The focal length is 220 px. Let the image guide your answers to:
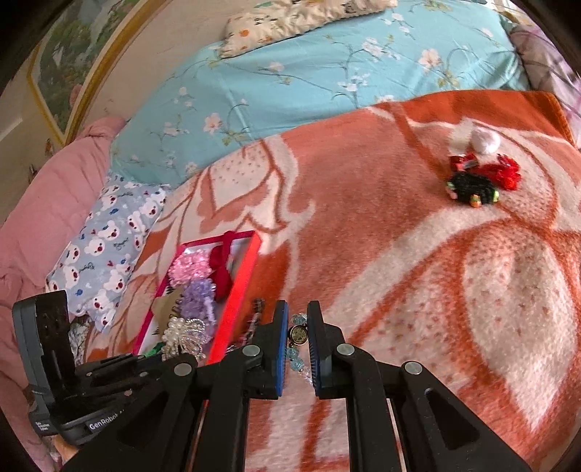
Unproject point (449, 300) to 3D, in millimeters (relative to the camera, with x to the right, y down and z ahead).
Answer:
(141, 47, 166)

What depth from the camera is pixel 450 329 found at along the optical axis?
14.9 centimetres

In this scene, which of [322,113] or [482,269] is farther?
[322,113]

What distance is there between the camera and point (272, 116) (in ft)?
1.560

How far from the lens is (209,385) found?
61mm

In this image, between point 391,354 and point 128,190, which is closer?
point 391,354

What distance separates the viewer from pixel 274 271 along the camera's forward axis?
13.42 inches

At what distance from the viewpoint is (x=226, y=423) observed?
0.042 m

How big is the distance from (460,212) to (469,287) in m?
0.095

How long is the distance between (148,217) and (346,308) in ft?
2.335

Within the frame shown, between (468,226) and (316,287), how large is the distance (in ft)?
0.640

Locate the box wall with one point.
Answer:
(236, 301)

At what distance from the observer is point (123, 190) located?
1.942 feet

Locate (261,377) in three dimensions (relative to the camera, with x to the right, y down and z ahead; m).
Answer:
(-0.011, 0.043, 0.066)

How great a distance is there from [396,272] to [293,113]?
0.440 metres

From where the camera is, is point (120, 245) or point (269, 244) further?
point (120, 245)

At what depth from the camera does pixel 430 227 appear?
220 mm

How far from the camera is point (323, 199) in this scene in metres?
0.370

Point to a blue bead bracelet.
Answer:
[296, 361]
